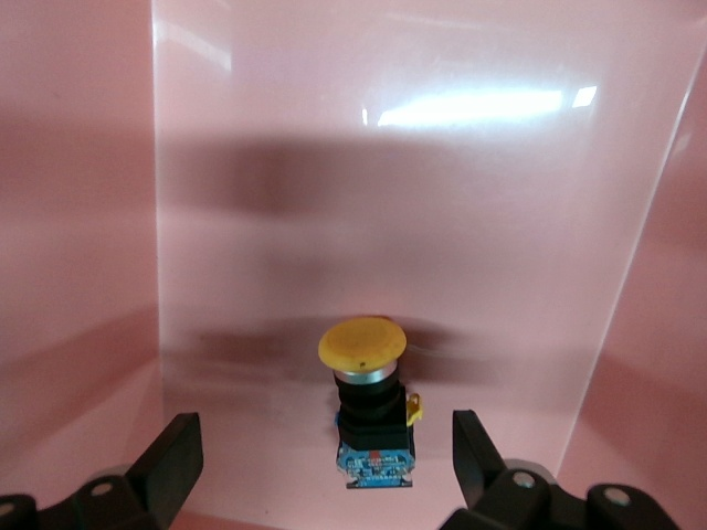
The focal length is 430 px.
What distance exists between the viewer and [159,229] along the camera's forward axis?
0.673ft

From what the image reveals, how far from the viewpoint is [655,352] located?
165 mm

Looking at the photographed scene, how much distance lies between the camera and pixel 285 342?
0.708 ft

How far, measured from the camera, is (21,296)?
142 mm

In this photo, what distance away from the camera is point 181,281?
0.212 m

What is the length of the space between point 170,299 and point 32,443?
3.19 inches

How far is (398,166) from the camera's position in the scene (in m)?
0.182

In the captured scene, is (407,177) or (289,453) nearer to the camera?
(407,177)

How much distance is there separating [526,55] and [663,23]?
48 millimetres

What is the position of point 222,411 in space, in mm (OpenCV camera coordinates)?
(-73, 79, 234)

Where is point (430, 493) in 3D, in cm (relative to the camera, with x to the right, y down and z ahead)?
(4.1, 12.6, 23.6)

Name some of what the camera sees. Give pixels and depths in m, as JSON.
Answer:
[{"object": "button", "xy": [362, 403], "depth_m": 0.189}]

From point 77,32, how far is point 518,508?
0.645 ft

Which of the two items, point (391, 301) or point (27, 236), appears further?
point (391, 301)

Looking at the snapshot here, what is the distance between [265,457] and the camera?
24.1 cm

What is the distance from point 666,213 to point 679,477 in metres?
0.097

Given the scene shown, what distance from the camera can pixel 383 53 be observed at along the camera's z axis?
0.169 meters

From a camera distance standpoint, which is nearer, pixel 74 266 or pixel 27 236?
pixel 27 236
